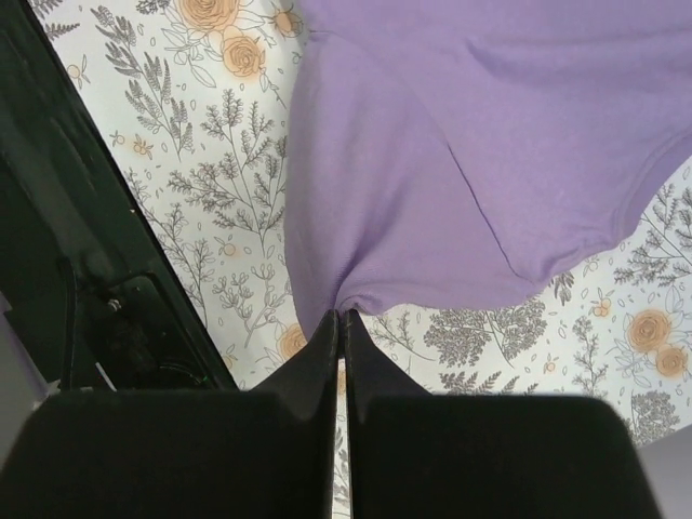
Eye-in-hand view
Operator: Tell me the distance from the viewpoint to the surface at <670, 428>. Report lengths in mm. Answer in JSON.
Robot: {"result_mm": 397}
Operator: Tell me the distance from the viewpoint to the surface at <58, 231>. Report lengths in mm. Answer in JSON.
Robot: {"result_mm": 310}
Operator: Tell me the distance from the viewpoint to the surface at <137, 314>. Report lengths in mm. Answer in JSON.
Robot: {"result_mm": 326}
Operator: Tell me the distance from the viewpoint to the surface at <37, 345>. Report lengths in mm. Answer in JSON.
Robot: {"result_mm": 326}
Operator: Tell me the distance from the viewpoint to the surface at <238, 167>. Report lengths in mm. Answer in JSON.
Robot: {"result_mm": 312}
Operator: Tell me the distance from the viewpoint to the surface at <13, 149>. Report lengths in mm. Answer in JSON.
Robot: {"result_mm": 296}
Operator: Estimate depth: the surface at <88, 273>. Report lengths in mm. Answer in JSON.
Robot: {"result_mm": 319}
